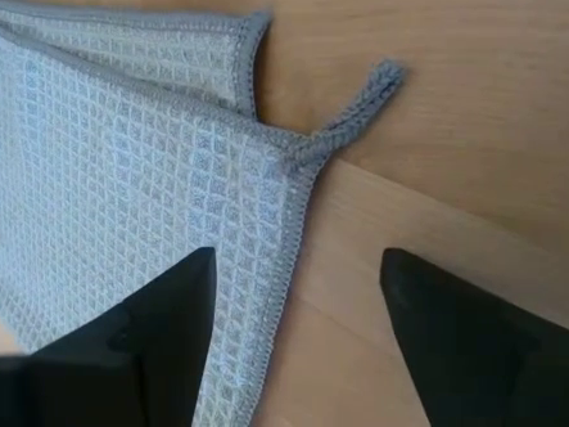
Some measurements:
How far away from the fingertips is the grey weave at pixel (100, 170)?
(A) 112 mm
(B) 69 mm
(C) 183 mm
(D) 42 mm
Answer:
A
